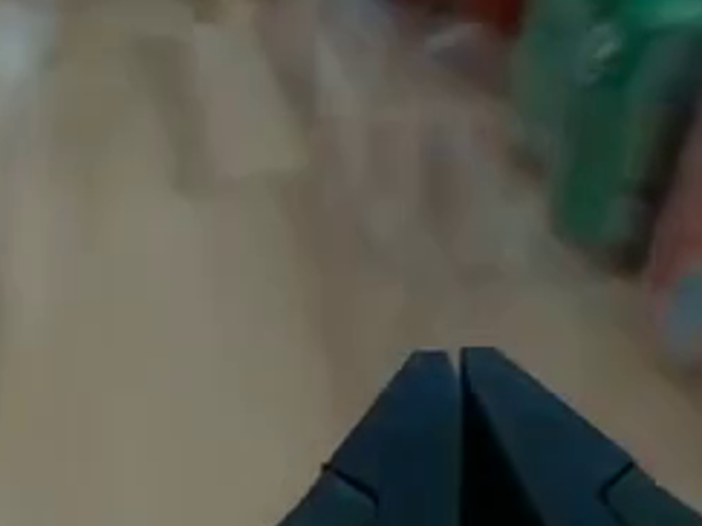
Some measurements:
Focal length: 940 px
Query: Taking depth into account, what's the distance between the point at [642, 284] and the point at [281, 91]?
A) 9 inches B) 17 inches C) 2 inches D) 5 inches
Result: A
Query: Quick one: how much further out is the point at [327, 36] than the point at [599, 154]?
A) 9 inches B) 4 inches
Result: A
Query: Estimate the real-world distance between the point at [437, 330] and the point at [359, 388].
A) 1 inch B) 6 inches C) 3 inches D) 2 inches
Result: D
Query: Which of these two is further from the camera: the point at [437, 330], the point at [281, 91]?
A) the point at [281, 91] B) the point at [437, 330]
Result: A
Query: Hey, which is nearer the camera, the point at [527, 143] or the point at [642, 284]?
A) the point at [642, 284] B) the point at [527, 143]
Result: A
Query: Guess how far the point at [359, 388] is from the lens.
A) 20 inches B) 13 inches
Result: B
